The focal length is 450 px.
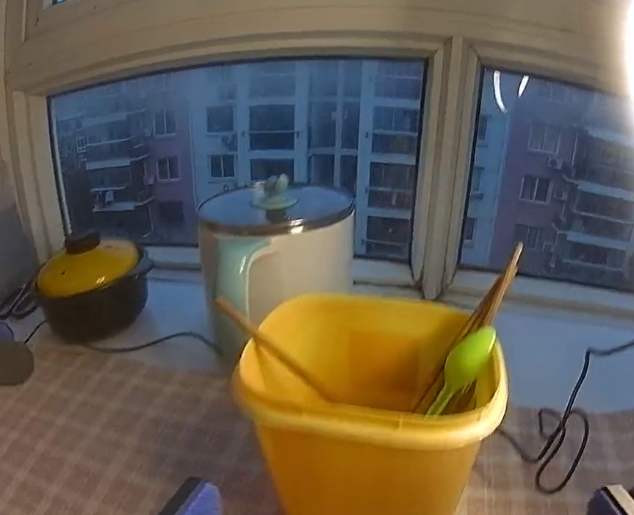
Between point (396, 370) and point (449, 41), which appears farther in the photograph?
point (449, 41)

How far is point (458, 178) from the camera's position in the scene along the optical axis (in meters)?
0.536

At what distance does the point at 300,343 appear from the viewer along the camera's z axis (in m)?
0.291

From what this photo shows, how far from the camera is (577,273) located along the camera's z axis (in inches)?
22.64

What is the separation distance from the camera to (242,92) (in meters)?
0.603

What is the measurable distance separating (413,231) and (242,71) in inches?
12.97

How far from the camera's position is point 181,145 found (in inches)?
25.85

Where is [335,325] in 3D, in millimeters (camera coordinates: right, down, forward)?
(12, 45, 300)

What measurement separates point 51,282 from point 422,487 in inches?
19.17

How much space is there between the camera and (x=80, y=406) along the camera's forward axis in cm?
40.6

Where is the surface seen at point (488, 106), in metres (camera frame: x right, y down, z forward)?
(0.205, -0.199, 0.521)

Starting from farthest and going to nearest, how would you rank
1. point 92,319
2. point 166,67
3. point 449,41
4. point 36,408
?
point 166,67 → point 92,319 → point 449,41 → point 36,408

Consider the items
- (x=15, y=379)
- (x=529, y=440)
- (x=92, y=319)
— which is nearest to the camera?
(x=15, y=379)

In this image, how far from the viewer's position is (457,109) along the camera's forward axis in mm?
492

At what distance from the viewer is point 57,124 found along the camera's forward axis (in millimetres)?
691

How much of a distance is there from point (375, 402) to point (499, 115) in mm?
402

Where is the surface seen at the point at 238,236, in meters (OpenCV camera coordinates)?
(-0.072, -0.020, 0.413)

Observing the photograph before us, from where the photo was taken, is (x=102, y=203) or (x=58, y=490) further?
(x=102, y=203)

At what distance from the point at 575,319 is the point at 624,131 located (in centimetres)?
27.1

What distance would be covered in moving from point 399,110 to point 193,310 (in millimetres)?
368

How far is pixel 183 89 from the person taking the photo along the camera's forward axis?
24.39 inches

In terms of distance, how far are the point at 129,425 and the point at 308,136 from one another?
1.382ft

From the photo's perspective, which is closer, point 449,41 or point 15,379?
point 15,379
